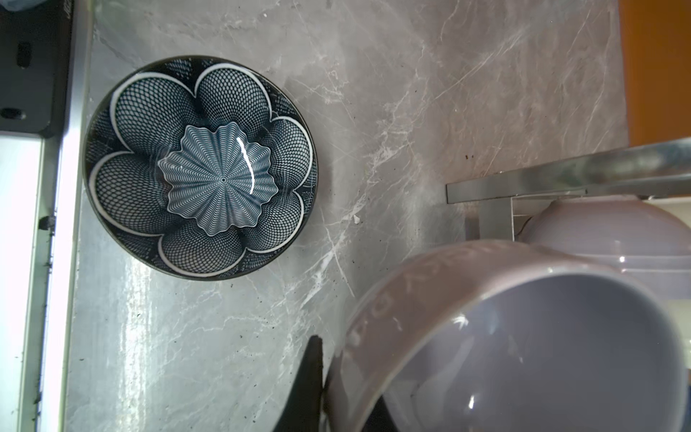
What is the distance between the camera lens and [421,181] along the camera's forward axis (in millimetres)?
254

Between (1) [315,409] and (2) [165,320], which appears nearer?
(1) [315,409]

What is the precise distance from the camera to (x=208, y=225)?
6.47 inches

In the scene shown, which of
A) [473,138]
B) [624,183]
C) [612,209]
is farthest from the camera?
[473,138]

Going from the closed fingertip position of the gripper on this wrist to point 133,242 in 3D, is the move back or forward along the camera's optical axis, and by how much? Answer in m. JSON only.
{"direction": "forward", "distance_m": 0.025}

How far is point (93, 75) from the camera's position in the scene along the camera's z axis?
0.163m

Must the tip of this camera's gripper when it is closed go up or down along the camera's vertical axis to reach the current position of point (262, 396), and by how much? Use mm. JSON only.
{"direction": "down", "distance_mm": 84}

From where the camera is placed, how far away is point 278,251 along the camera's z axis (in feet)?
0.463

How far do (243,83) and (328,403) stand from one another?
155 mm

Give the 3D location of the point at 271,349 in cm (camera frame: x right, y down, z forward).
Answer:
(-5.3, 10.3, 19.3)

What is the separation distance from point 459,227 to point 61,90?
13.51 inches

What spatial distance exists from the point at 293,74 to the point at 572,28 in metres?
0.454

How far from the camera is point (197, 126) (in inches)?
6.35

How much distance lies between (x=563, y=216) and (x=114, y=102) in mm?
306

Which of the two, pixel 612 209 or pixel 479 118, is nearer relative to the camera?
pixel 612 209

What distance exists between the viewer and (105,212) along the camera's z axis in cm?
11.6

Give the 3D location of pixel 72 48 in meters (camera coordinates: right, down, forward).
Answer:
(-0.177, -0.101, 0.161)

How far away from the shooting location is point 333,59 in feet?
0.744

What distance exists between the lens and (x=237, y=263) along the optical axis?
14.0 cm

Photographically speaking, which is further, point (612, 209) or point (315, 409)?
point (612, 209)

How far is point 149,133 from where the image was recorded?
0.142m

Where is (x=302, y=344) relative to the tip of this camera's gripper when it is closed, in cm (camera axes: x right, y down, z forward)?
(-3.0, 5.3, 10.7)

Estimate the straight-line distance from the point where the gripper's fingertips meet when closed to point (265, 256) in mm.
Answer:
69

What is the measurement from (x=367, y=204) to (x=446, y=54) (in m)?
0.193

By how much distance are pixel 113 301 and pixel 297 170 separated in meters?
0.146

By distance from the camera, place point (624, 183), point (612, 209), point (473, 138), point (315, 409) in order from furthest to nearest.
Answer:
1. point (473, 138)
2. point (612, 209)
3. point (624, 183)
4. point (315, 409)

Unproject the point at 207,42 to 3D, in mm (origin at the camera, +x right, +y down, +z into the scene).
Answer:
(-102, -123, 190)
